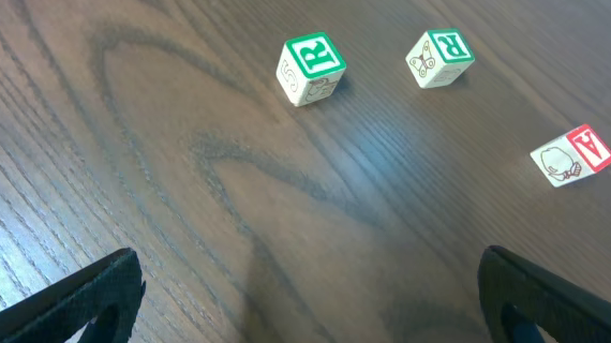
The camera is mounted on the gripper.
> hmm, the white cube at pixel (576, 155)... left of my hand or right?
right
> Forward gap along the tool axis between gripper tips and the white cube at pixel (576, 155)? Measure in m. No need to be exact.
0.14
